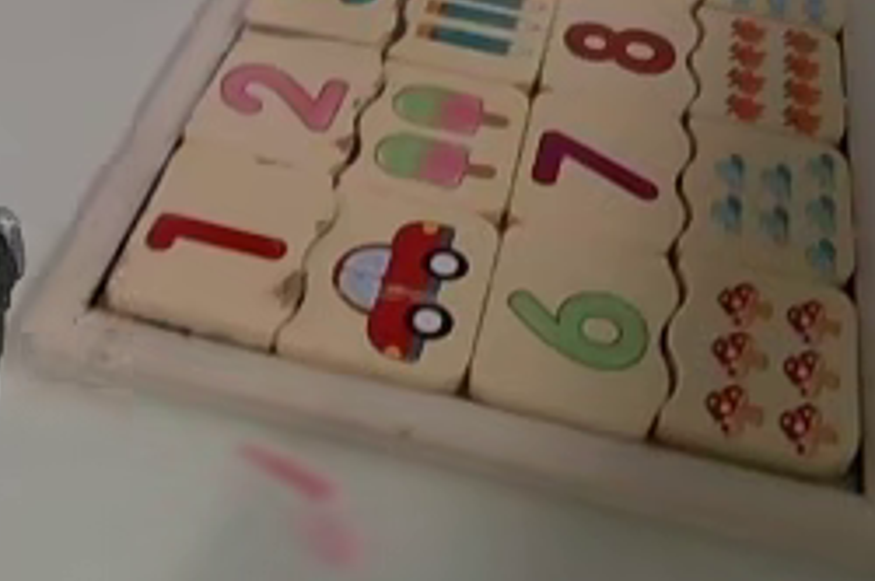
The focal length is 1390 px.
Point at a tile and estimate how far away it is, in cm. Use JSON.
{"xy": [281, 99], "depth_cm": 24.3}
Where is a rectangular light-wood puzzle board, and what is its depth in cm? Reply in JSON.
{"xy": [502, 180], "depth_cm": 23.1}
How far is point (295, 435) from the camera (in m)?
0.19
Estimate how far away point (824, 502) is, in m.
0.19
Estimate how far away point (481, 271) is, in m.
0.21
